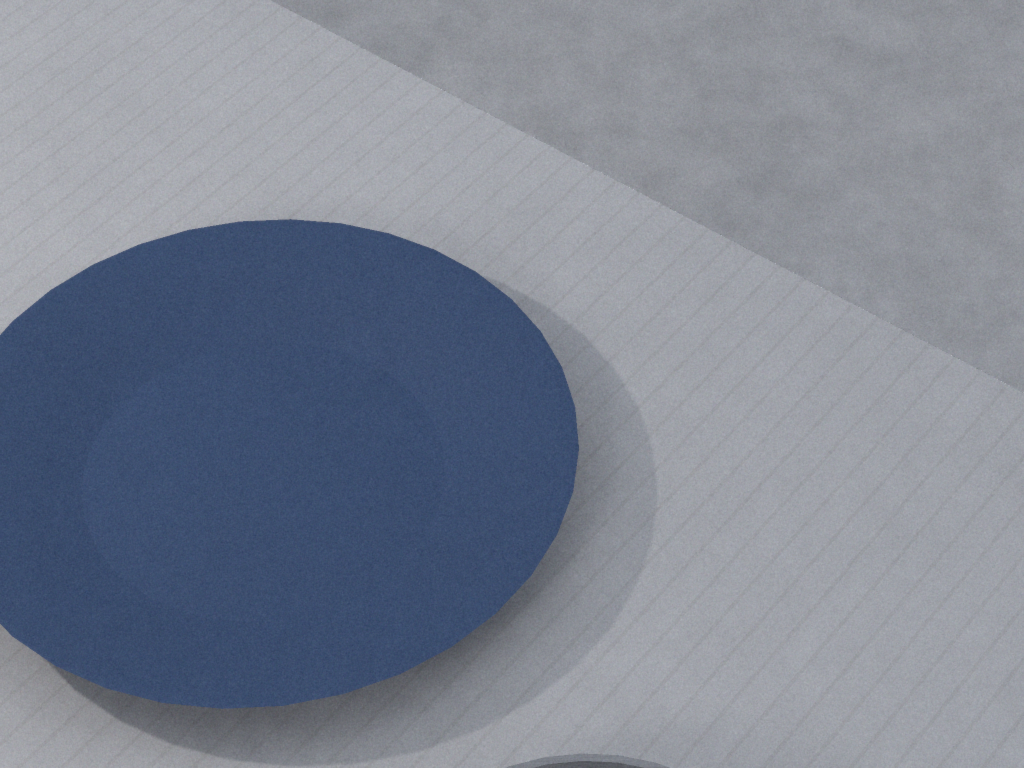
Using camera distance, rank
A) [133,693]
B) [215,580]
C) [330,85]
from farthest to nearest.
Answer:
[330,85] → [215,580] → [133,693]

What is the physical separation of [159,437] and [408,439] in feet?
0.335

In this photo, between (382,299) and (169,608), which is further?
(382,299)

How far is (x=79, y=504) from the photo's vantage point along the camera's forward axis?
0.959 metres

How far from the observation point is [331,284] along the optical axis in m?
1.027

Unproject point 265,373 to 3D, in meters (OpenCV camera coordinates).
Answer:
(-0.103, -0.004, 1.006)

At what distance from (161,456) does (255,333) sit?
0.075 m

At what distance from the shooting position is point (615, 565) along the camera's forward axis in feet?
3.088

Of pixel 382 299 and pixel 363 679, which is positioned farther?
pixel 382 299

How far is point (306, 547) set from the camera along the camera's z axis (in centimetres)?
94.4

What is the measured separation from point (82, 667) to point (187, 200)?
0.899 feet

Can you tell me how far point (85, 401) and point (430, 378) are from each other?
143 millimetres

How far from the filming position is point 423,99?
112.6 cm

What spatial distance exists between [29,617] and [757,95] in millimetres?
1730

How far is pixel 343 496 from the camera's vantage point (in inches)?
37.83

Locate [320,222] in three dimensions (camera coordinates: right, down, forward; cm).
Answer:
(-8.3, -7.0, 103.7)

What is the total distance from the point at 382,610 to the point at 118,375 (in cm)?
16.9

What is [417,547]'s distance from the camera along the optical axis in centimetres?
94.3

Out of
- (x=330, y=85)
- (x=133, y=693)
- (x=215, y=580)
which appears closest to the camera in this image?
(x=133, y=693)

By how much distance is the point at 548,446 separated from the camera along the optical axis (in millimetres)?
956

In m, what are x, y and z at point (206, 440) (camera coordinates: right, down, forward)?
(-0.125, 0.023, 0.981)

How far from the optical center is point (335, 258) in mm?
1030

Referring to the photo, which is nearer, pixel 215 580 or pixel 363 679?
pixel 363 679
